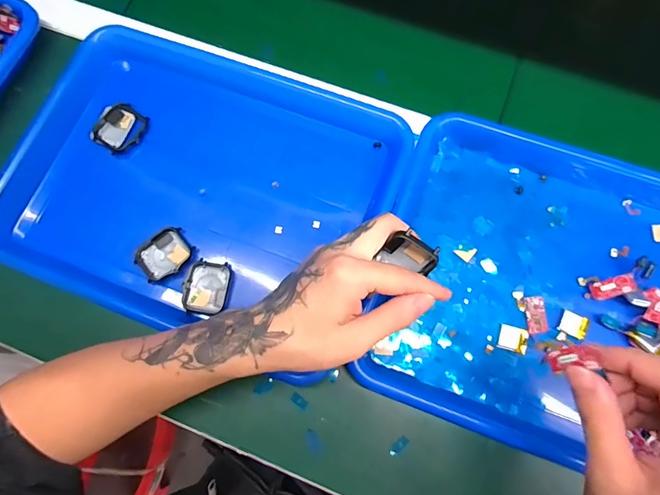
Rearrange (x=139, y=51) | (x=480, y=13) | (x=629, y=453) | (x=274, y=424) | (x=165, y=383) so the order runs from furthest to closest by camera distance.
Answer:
1. (x=480, y=13)
2. (x=139, y=51)
3. (x=274, y=424)
4. (x=165, y=383)
5. (x=629, y=453)

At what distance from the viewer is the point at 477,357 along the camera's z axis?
33.3 cm

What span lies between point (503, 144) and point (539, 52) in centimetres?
69.7

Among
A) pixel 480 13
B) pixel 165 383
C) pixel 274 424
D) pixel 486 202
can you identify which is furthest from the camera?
pixel 480 13

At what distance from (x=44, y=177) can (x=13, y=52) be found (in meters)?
0.121

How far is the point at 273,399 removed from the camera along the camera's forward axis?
33.4cm

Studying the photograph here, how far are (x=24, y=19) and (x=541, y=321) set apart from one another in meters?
0.551

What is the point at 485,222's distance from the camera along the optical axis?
361 millimetres

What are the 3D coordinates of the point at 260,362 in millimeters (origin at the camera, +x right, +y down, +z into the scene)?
(-44, 73, 254)

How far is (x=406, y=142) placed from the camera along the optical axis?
14.10 inches

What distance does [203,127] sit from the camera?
0.470 meters

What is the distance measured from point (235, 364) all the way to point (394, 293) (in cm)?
11.1

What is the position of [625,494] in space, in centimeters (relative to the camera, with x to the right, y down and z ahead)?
(14.4, 12.1, 19.7)

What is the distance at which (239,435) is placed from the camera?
0.331 metres

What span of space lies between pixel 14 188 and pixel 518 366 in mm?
461

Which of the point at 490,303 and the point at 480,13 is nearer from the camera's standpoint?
the point at 490,303

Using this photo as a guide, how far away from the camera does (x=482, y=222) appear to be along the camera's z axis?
361 mm

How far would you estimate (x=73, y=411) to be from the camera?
26.9 centimetres

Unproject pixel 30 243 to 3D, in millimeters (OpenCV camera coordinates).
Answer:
(-281, -3, 373)

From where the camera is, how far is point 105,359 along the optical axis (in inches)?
10.95

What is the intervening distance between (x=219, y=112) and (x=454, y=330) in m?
0.353

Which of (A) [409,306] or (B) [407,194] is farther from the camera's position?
(B) [407,194]
